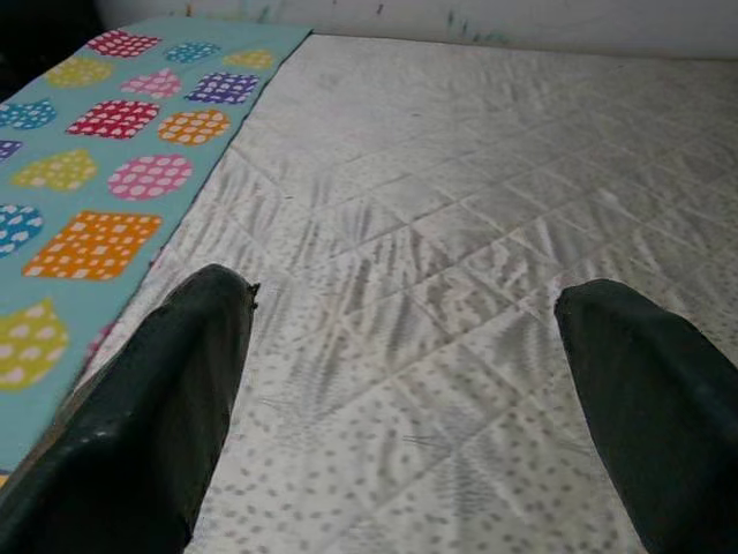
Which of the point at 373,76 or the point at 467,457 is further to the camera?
the point at 373,76

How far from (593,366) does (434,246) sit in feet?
1.797

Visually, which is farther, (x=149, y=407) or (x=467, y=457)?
(x=467, y=457)

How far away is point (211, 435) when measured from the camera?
0.257 ft

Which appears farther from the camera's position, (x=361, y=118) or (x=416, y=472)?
(x=361, y=118)

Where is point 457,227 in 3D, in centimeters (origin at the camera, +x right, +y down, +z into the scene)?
(12.3, -6.3, 66.4)

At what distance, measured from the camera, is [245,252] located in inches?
24.40

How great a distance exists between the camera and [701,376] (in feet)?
0.213

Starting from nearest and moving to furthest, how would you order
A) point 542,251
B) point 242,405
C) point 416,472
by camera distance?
point 416,472, point 242,405, point 542,251

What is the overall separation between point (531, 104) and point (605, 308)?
99.1cm

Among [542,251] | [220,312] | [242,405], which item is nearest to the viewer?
[220,312]

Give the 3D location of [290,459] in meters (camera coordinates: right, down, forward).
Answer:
(-0.072, 0.168, 0.419)

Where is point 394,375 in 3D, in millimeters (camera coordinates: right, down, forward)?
(25, 107, 485)

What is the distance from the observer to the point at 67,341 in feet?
1.666

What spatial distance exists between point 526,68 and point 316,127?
22.51 inches

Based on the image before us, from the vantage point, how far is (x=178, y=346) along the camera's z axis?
0.068 m

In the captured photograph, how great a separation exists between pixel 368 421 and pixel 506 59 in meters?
1.031

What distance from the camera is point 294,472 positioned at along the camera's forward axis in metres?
0.411

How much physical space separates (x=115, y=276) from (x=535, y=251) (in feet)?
1.786

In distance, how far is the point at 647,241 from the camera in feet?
2.151

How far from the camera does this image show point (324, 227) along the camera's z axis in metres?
0.658

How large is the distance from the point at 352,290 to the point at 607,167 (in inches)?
20.43

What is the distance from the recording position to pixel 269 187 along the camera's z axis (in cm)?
72.8
